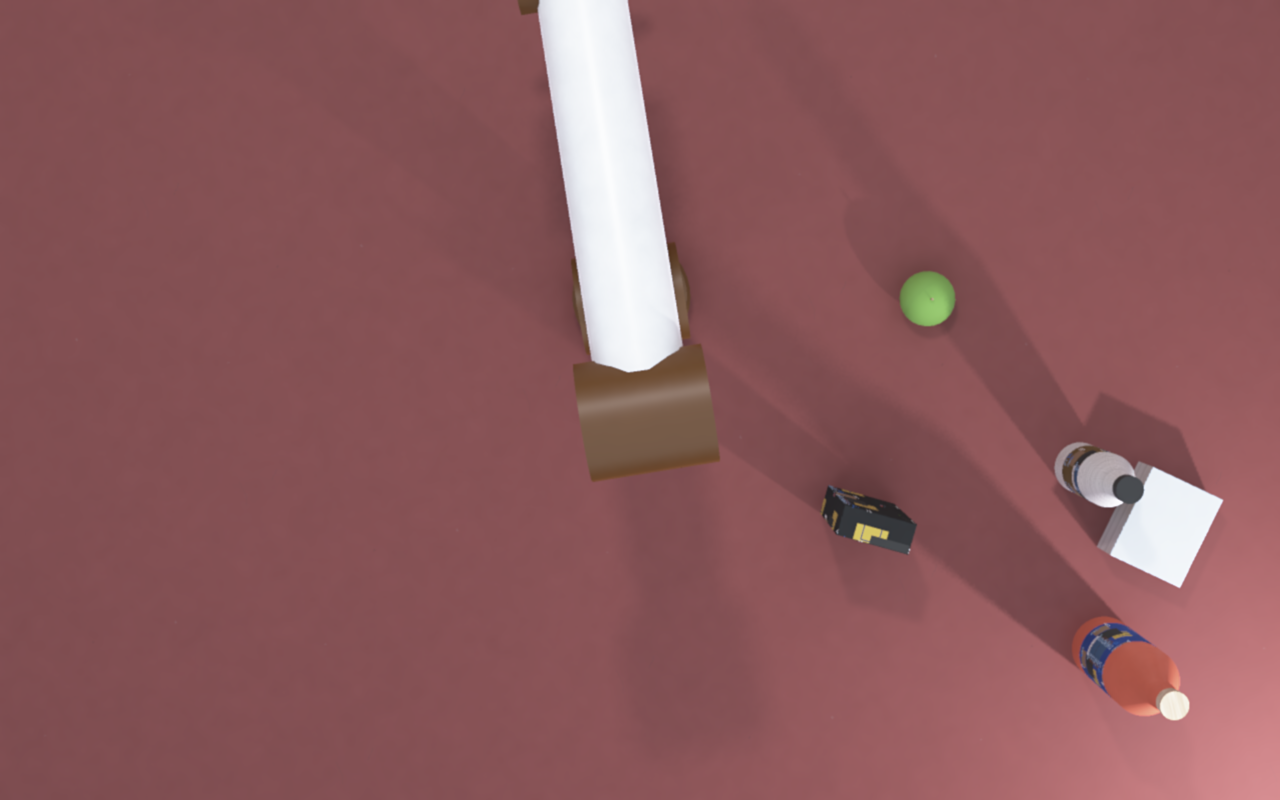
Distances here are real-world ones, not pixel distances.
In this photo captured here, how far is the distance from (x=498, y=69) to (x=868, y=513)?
676 millimetres

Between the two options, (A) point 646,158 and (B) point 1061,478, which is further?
(B) point 1061,478

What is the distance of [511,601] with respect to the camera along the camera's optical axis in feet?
7.404

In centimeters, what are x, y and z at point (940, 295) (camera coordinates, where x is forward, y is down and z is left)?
(217.4, -12.0, -34.6)

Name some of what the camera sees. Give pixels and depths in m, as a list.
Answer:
- box (1161, 525): 2.187 m

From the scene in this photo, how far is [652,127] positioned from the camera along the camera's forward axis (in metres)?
2.218

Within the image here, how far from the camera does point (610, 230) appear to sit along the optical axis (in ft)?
5.376

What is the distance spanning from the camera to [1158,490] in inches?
85.98

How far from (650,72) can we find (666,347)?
2.203 feet

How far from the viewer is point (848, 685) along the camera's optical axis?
7.428 feet

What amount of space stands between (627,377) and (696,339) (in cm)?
62.4

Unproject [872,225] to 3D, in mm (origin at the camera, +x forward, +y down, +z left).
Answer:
(2226, -206, -274)

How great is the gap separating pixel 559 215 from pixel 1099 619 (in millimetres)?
801

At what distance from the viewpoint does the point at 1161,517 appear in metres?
2.186

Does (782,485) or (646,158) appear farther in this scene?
(782,485)

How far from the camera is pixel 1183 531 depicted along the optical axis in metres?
2.187

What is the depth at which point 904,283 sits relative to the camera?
2.203m
